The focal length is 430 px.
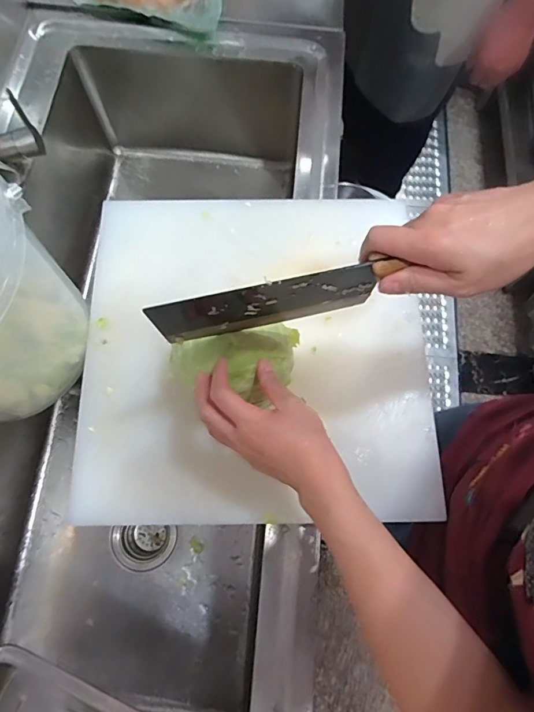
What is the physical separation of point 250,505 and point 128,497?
14.0 cm

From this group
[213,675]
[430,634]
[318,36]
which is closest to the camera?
[430,634]

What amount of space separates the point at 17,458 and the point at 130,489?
342 mm

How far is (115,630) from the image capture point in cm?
69.7

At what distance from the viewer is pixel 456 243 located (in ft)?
0.97

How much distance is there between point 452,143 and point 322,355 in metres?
1.60

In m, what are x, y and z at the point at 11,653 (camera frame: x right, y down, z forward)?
(-0.257, 0.300, 0.432)

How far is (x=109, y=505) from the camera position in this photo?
48.4 centimetres

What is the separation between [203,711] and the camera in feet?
2.12

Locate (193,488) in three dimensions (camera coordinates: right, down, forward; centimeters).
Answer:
(-8.5, 15.5, 50.1)

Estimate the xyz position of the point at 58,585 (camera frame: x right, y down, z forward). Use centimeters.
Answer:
(-34.5, 37.9, 71.1)

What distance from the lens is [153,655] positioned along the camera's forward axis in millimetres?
687

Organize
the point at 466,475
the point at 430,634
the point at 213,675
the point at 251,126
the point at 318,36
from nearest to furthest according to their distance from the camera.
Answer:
the point at 430,634 < the point at 466,475 < the point at 213,675 < the point at 318,36 < the point at 251,126

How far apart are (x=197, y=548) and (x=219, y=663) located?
0.563 feet

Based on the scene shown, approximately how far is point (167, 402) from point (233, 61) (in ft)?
2.03

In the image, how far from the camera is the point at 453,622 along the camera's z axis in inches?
12.29

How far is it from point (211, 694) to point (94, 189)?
94.9 centimetres

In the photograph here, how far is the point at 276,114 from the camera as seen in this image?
0.85 metres

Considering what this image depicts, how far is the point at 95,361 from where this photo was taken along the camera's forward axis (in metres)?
0.55

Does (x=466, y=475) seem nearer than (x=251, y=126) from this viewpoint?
Yes

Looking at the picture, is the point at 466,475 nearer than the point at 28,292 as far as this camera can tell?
Yes

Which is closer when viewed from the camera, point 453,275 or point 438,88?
point 453,275

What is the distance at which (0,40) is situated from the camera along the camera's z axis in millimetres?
796
